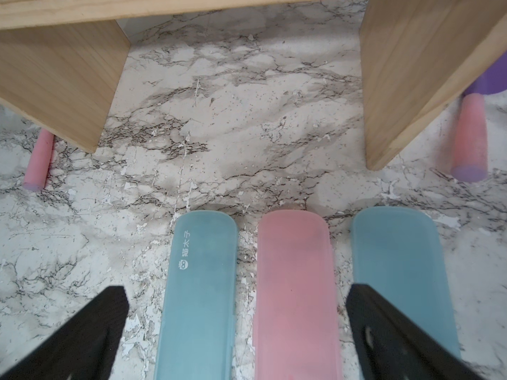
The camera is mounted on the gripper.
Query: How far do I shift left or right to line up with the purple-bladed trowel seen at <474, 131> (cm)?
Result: right by 24.3
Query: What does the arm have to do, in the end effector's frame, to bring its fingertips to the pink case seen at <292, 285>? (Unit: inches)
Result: right by 2.4; down by 4.7; forward by 4.0
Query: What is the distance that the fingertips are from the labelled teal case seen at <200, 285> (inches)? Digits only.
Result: 6.8
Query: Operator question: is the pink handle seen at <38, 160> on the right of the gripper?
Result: no
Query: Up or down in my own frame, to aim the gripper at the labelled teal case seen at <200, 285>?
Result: down
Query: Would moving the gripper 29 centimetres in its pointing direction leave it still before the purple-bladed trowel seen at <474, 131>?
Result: no
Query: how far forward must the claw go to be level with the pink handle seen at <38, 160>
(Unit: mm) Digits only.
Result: 253
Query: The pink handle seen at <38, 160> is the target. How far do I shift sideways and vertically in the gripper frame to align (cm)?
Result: left by 28.6; down by 6.3
